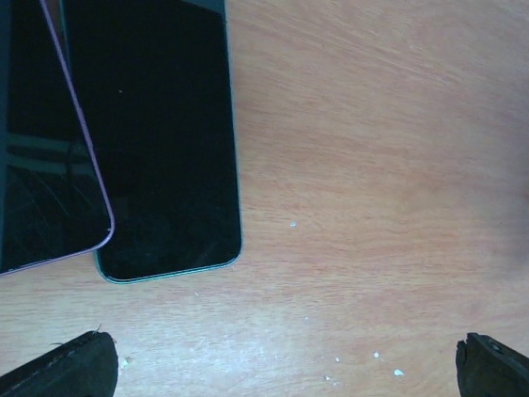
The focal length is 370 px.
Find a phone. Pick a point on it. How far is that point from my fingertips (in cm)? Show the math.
Where the fingertips would meet: pixel (287, 353), depth: about 9.5 cm
Phone: pixel (148, 60), depth: about 16.5 cm
Forward = object depth - fingertip depth = 16.5 - 9.5 = 7.0 cm
Right of the fingertips: about -6.2 cm
Down from the fingertips: about -10.7 cm
Straight-line distance = sqrt(forward^2 + right^2 + down^2) = sqrt(7.0^2 + (-6.2)^2 + (-10.7)^2) = 14.2 cm
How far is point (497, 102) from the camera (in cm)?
29.5
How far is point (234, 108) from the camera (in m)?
0.20
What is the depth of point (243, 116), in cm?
19.7
